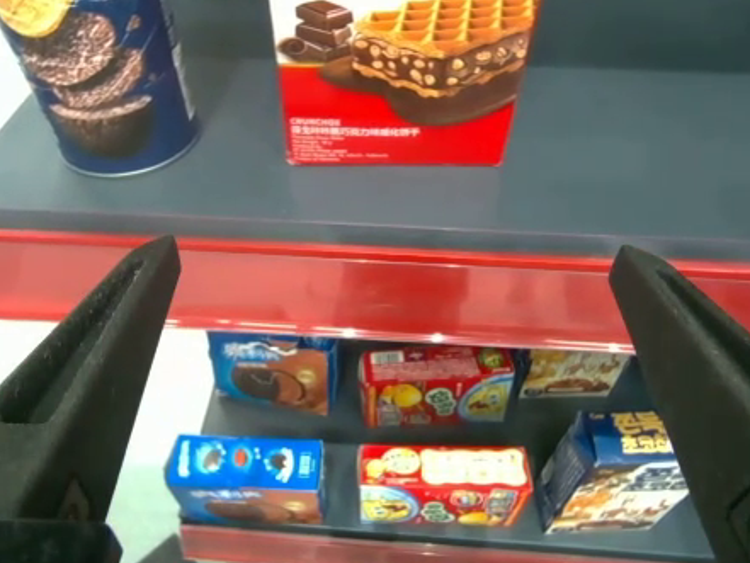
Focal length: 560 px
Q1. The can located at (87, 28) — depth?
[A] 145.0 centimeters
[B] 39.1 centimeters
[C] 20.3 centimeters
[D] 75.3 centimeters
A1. [C] 20.3 centimeters

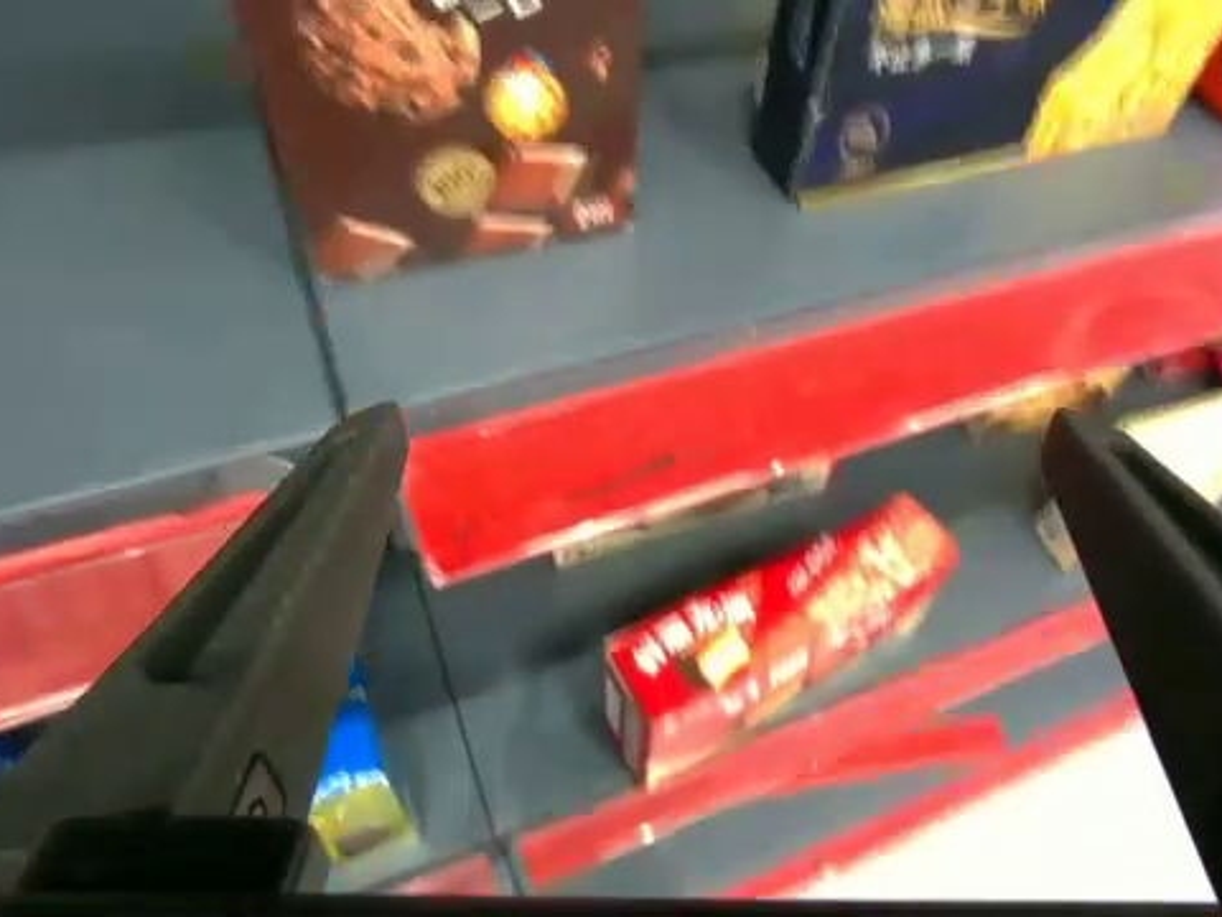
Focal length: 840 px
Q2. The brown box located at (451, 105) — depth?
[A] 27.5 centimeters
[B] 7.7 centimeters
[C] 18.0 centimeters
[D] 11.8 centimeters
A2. [C] 18.0 centimeters

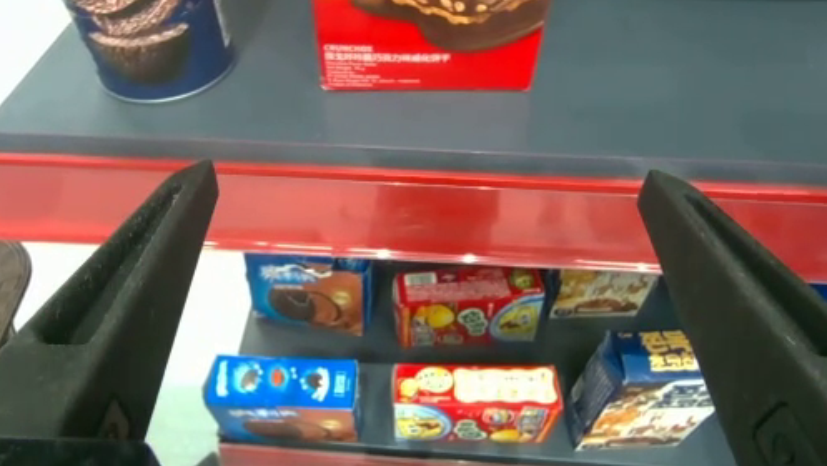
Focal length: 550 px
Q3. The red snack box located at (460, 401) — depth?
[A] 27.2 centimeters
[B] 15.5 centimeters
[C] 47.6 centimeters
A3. [C] 47.6 centimeters

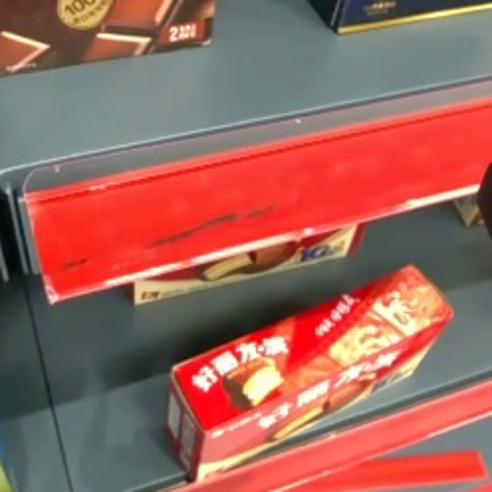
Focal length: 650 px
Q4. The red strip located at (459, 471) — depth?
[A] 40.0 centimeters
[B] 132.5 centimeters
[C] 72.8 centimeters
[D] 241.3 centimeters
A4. [C] 72.8 centimeters

